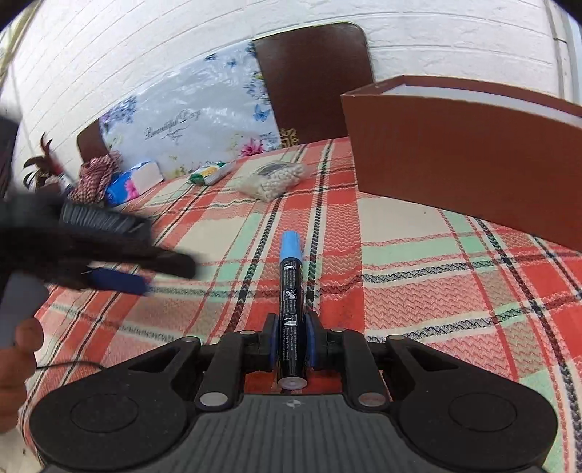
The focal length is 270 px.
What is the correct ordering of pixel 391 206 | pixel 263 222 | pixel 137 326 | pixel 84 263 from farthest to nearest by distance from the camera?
pixel 263 222 → pixel 391 206 → pixel 137 326 → pixel 84 263

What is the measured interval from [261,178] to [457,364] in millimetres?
309

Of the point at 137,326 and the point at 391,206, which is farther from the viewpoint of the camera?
the point at 391,206

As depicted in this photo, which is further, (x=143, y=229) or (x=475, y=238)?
(x=475, y=238)

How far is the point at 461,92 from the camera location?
0.854ft

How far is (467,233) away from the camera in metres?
0.187

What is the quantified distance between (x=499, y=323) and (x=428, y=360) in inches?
3.24

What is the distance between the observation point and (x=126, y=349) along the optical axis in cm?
17.4

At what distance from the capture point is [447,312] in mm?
136

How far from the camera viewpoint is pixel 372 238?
0.701 ft

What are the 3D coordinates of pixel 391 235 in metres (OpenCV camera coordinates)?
(0.079, -0.016, 0.211)

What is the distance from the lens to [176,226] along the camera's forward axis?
334mm

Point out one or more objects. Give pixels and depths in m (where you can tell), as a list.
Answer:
- blue tissue box (134,181): 0.526 m
- floral bag (189,120): 0.514 m
- brown open box (465,160): 0.176 m
- plaid tablecloth (418,291): 0.157 m
- light blue cap (291,246)
- green snack packet (211,171): 0.422 m

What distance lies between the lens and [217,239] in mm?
278

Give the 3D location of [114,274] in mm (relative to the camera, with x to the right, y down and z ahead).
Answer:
(-98, 10, 122)

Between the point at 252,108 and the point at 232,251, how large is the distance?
374 mm

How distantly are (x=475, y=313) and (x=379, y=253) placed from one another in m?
0.087

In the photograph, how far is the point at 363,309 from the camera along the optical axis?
0.519 feet
